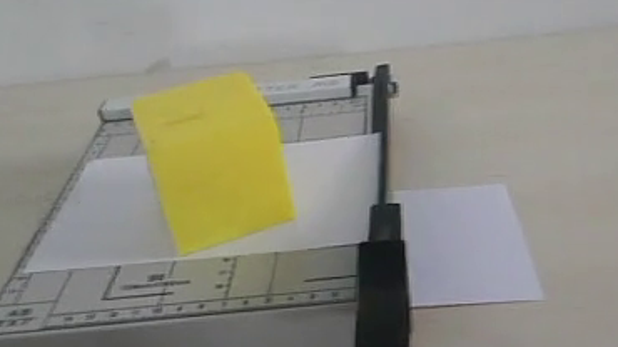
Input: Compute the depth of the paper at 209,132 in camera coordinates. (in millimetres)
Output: roughly 379 mm
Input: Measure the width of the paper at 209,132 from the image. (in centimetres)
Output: roughly 6 cm
